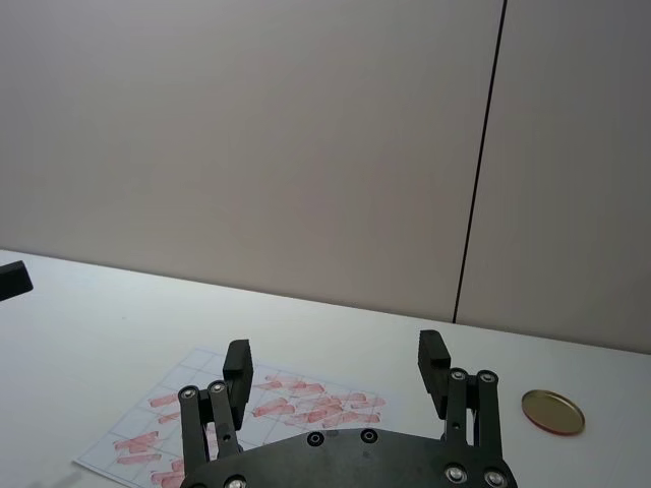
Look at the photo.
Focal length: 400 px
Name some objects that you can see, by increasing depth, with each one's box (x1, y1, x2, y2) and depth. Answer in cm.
1. black plastic part: [418, 330, 451, 420]; 13.8 cm
2. black plastic part: [0, 261, 34, 301]; 32.8 cm
3. white paper sheet: [75, 349, 395, 488]; 40.1 cm
4. gold jar lid: [522, 389, 585, 436]; 47.2 cm

